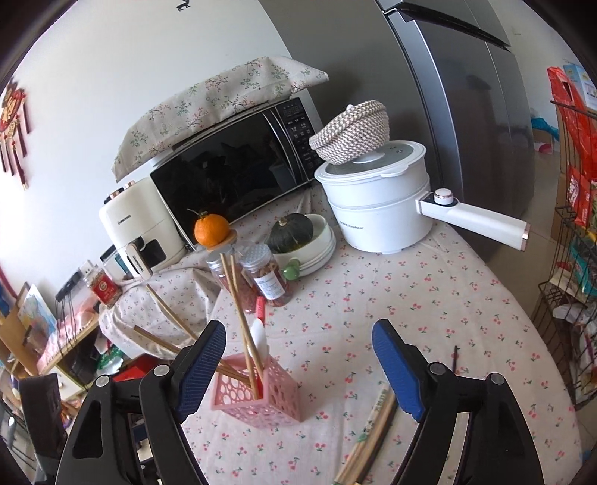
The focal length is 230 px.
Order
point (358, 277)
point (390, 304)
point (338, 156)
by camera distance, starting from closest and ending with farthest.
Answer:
point (390, 304) < point (338, 156) < point (358, 277)

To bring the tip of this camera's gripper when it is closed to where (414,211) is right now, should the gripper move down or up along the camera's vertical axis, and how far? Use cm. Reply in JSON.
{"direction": "up", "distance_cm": 12.9}

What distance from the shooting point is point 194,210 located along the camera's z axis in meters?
0.545

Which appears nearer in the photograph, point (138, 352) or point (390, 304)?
point (390, 304)

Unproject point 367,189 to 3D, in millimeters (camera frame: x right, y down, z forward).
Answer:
(111, -121, 356)

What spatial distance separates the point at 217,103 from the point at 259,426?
2.147ft

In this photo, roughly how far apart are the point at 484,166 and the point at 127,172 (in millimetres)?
889

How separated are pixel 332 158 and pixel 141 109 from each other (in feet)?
2.625

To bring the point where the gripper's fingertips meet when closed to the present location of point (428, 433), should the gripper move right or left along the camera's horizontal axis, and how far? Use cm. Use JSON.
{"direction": "right", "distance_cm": 3.6}

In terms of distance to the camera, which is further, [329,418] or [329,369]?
[329,369]

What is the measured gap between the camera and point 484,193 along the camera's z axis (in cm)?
45.6

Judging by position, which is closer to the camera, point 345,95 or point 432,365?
point 432,365

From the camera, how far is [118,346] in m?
0.605

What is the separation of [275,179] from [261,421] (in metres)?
0.552

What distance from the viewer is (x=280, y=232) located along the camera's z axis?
48.0 centimetres

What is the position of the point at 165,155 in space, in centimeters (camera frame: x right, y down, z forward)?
(-33.1, -26.5, 45.1)

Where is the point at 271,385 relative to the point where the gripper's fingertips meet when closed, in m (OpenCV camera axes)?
(-0.033, 0.099, 0.097)

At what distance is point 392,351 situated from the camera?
89 mm

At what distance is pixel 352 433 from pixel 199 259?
0.585 meters

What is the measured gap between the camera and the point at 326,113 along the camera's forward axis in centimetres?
74.9

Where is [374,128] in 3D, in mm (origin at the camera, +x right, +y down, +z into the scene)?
(132, -237, 342)

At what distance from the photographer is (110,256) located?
0.620 metres

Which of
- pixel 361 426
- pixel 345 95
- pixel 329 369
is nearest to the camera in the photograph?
pixel 361 426

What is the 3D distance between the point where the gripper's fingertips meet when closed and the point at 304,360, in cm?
23.6

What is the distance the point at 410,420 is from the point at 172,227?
2.442 ft

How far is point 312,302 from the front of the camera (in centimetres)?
43.0

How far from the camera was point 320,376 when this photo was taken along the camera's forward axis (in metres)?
0.302
